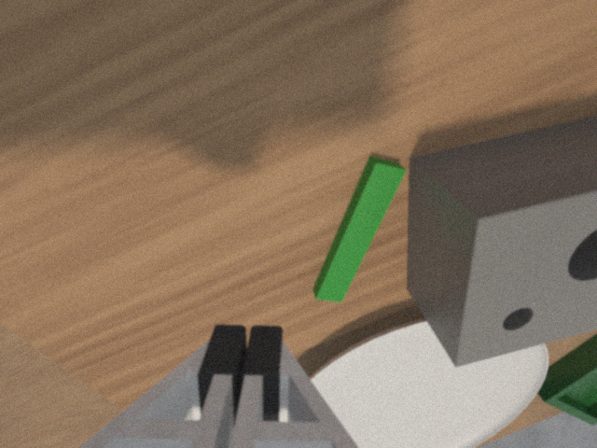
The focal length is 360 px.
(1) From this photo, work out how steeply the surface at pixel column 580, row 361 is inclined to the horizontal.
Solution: 90 degrees
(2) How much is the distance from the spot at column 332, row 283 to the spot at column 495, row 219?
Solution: 0.087 metres
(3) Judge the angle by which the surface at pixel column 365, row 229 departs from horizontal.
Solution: 0 degrees
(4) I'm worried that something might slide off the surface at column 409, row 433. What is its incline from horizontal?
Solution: 0 degrees
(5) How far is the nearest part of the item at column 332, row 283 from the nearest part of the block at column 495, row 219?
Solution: 0.005 metres
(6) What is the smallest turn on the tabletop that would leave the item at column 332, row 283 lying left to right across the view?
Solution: 72 degrees
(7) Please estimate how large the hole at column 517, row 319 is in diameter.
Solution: 0.014 metres
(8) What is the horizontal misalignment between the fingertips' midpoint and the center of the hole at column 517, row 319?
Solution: 0.121 metres
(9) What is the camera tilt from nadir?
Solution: 34 degrees
